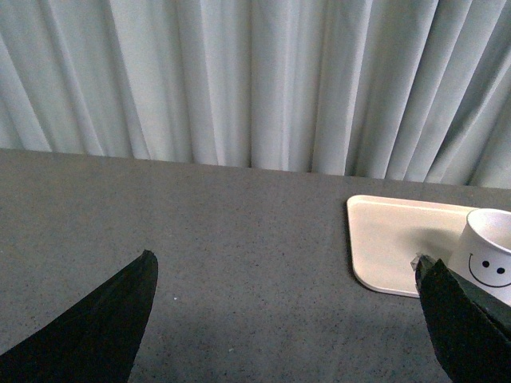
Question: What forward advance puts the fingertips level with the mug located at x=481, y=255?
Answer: 7.9 in.

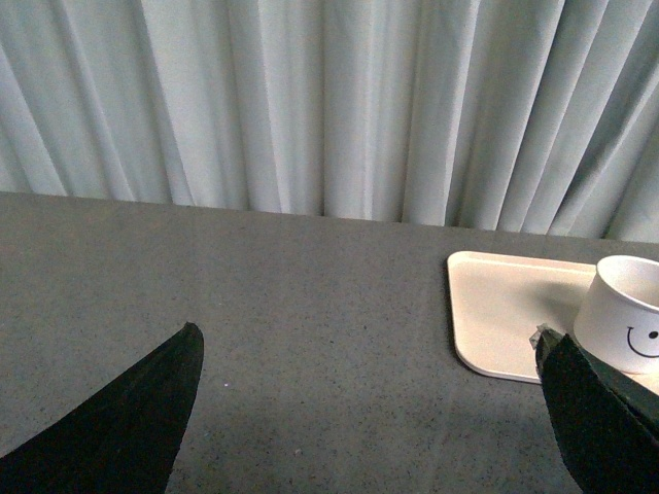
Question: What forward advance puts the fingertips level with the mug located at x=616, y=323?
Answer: 8.2 in.

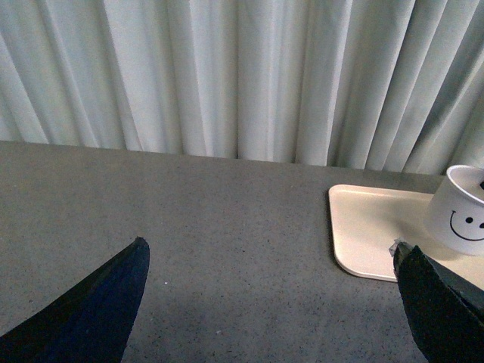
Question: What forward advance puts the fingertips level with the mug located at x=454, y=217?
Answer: 8.8 in.

